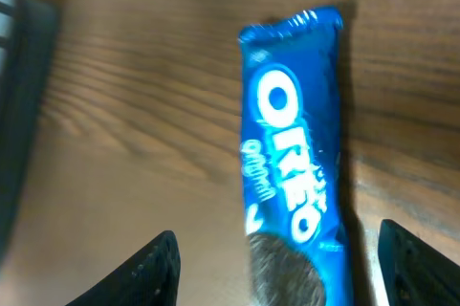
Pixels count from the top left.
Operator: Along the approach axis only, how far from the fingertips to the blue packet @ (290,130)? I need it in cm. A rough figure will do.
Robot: 7cm
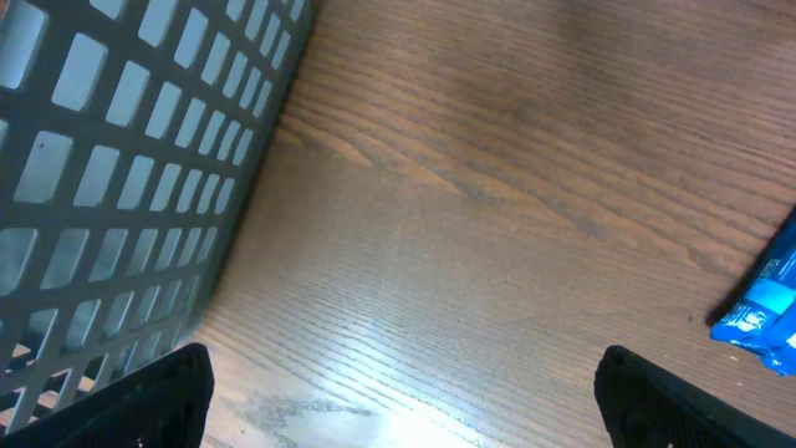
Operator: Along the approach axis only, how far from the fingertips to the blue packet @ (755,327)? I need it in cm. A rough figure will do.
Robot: 14cm
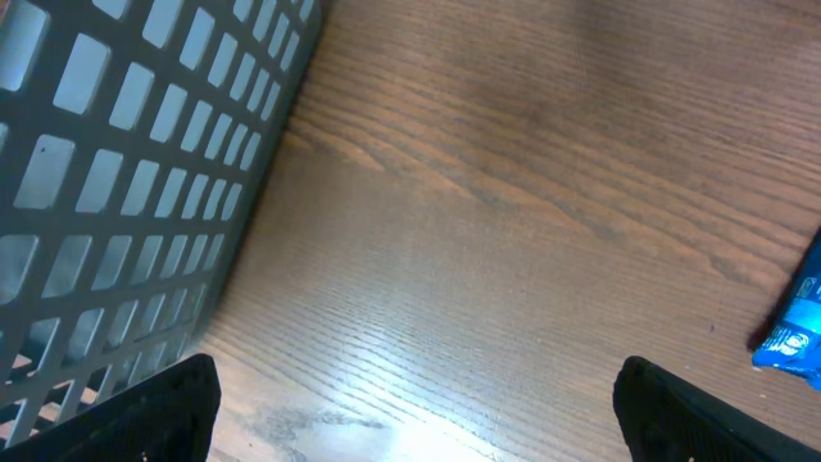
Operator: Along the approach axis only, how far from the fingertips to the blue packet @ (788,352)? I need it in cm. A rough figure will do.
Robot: 13cm
